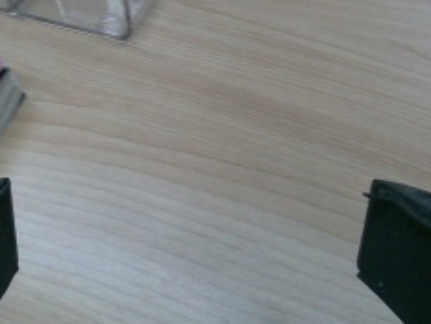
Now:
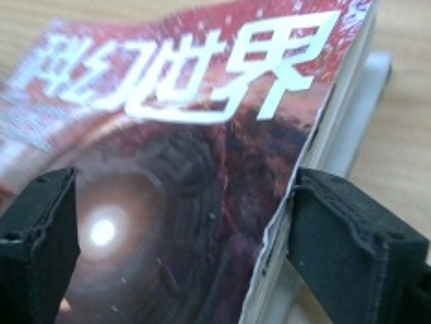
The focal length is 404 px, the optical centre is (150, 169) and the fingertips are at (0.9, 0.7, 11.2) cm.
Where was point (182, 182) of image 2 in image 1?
out of view
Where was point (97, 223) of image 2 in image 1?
out of view
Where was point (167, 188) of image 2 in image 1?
out of view
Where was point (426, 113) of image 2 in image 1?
[35, 127]
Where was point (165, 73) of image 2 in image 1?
out of view
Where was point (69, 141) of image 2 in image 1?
out of view
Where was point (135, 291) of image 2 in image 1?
out of view
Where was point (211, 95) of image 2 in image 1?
out of view
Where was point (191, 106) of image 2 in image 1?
out of view
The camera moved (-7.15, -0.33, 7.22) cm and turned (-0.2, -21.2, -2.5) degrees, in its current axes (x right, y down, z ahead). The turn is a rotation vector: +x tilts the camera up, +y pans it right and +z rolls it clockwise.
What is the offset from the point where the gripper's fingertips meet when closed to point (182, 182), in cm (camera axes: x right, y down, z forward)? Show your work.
Match in image 1: out of view, so can't triangulate
Depth ≈ 13.7 cm
Right of the camera = (x − centre x) × depth / focal length = (182 − 150) × 13.7 / 404 = 1.1 cm
Down from the camera = (y − centre y) × depth / focal length = (182 − 169) × 13.7 / 404 = 0.4 cm
From the fingertips = (right, down, depth) − fingertips = (1.1, 0.4, 13.7) − (0.9, 0.7, 11.2) = (0.2, -0.3, 2.5) cm
Between the fingers? no
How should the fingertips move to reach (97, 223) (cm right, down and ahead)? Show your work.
Match in image 1: out of view, so can't triangulate
Depth ≈ 14.6 cm
Right of the camera = (x − centre x) × depth / focal length = (97 − 150) × 14.6 / 404 = -1.9 cm
Down from the camera = (y − centre y) × depth / focal length = (223 − 169) × 14.6 / 404 = 2.0 cm
From the fingertips = (right, down, depth) − fingertips = (-1.9, 2.0, 14.6) − (0.9, 0.7, 11.2) = (-2.8, 1.3, 3.4) cm
Between the fingers? no
